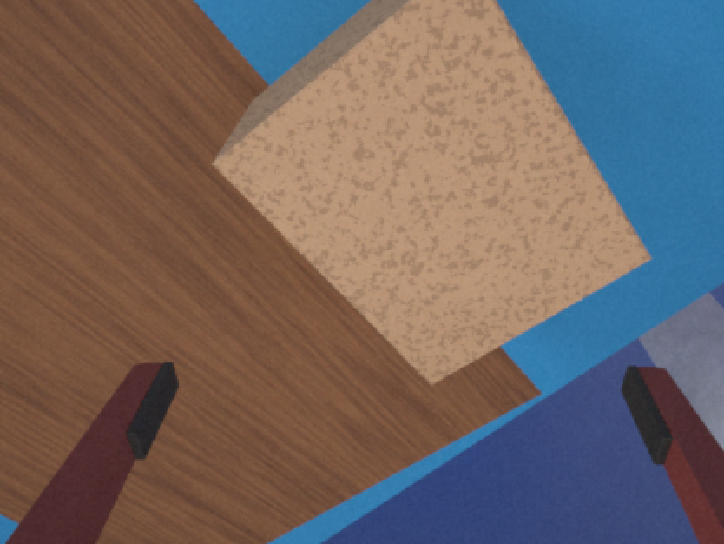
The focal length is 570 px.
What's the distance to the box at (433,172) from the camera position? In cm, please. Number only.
14
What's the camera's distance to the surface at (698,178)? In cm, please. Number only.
20
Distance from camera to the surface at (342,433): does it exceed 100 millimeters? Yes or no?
yes
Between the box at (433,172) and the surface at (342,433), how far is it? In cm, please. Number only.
16
